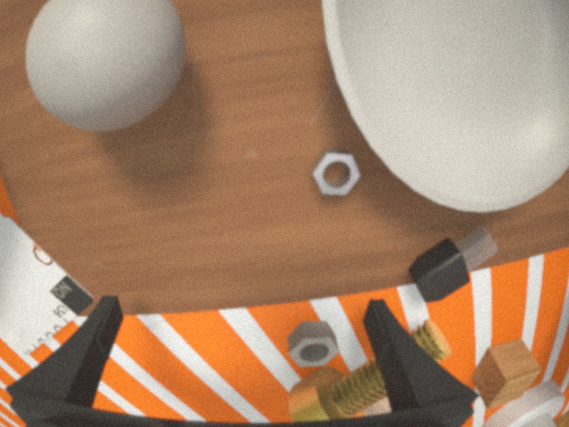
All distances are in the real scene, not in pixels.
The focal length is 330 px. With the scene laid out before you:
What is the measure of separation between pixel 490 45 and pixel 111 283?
0.540 ft

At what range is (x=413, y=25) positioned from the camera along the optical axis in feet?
0.273

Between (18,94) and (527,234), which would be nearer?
(18,94)

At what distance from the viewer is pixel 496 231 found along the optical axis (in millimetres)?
124

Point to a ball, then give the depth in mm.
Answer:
(106,52), 51 mm

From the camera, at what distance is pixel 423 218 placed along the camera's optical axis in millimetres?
118

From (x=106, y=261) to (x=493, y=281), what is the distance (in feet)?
0.569

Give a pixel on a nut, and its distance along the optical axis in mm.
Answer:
[315, 351], 142 mm

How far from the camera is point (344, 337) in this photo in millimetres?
146

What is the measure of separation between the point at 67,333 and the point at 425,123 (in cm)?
18.1

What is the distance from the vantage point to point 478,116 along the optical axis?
0.097m

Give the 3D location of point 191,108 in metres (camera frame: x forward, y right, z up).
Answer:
(0.094, -0.027, 0.032)

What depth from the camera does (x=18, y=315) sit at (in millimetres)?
127

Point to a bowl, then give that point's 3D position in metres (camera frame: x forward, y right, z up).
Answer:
(466, 49), at (0.087, 0.059, 0.051)

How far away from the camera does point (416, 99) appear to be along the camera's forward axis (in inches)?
3.65

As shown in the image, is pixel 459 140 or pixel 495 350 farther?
pixel 495 350

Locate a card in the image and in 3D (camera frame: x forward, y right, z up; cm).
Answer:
[23, 290], at (11.9, -12.1, -3.6)

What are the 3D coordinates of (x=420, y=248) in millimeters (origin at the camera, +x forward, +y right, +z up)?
(124, 54, -13)

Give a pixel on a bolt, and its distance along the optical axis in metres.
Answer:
[354,387], 0.131 metres

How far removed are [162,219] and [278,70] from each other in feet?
0.205

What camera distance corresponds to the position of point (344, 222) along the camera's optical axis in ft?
0.379

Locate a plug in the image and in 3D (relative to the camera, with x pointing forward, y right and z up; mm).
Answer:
[450,265], at (113, 62, -19)

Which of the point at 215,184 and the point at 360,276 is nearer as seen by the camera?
the point at 215,184
